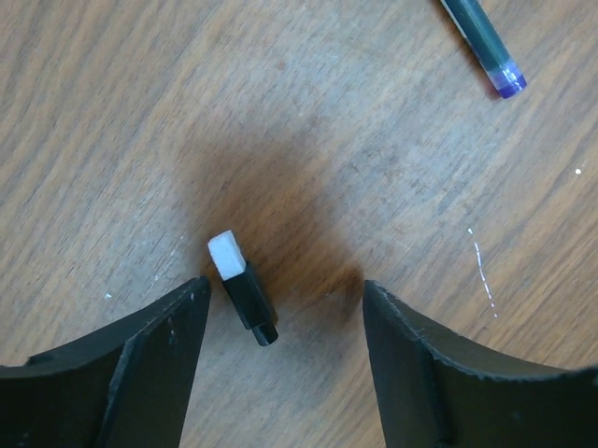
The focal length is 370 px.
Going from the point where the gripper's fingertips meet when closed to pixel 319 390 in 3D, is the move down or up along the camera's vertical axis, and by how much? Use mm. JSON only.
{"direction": "down", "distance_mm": 51}

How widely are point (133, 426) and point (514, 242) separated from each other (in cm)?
15.6

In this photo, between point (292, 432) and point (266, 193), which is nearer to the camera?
point (266, 193)

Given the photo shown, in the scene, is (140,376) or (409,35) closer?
(140,376)

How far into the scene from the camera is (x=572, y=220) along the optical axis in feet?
0.52

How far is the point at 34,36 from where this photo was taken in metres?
0.13

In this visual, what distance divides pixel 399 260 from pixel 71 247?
0.14 metres

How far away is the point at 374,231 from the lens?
15.2 centimetres

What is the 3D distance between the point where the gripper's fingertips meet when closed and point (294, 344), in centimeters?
3.1

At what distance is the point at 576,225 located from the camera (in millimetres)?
159

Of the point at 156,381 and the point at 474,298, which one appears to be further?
the point at 474,298

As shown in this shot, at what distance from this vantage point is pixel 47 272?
5.74 inches

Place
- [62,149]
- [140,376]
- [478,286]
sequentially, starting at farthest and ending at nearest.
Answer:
1. [478,286]
2. [62,149]
3. [140,376]

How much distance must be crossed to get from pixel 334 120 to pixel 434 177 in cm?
4.7

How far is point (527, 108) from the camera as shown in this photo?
147 millimetres

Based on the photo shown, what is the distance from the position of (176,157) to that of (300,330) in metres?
0.09

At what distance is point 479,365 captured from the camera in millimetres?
66

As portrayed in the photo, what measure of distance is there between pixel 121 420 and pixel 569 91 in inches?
7.41

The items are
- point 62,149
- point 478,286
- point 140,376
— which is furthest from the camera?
point 478,286

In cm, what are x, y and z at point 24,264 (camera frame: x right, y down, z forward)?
(-11.2, 1.5, 14.4)

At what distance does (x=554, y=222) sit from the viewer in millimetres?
158

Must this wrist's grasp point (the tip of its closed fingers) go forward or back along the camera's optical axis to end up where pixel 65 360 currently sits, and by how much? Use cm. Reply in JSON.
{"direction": "back", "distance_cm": 8.0}

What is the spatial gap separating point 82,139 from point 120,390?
0.10 meters

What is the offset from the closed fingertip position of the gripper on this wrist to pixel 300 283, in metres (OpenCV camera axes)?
(0.006, -0.001, 0.007)

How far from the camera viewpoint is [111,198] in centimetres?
14.2

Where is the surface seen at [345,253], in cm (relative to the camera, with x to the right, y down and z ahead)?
(1.7, 1.1, 15.3)

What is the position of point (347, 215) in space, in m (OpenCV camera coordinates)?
(0.017, -0.005, 0.150)
